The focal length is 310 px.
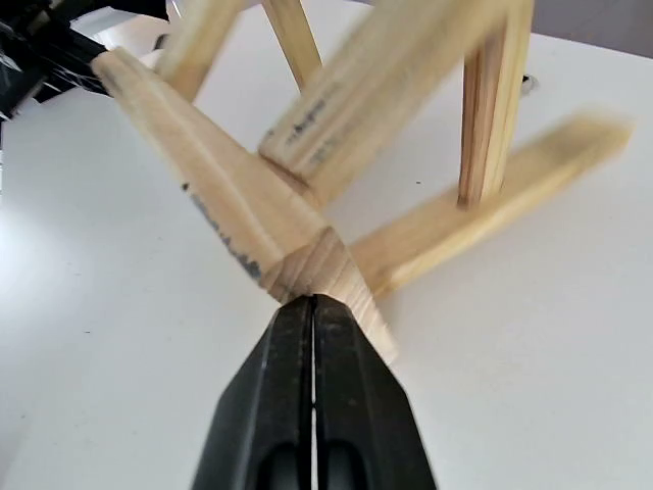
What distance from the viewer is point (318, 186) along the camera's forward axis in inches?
4.29

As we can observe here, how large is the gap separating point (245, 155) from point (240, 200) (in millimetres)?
24

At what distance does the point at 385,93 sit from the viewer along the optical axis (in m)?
0.107

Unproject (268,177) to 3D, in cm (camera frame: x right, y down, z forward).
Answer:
(-1.7, -3.2, 10.3)

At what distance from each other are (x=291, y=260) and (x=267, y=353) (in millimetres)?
29

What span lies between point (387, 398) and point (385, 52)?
11.1 centimetres

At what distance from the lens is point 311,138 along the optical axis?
4.32 inches

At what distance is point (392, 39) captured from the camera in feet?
0.349

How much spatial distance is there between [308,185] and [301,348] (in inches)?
2.44

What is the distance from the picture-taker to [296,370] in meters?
0.064

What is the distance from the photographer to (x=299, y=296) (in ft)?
0.282

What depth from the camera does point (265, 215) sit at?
92 millimetres

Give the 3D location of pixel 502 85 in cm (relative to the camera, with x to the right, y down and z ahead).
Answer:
(7.3, -7.6, 12.5)

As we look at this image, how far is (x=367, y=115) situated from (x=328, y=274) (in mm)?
58

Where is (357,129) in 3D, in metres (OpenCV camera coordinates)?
(0.013, -0.050, 0.108)

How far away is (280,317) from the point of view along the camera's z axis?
7.7 cm

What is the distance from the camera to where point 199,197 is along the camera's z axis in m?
0.101

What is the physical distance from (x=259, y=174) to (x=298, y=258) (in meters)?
0.036
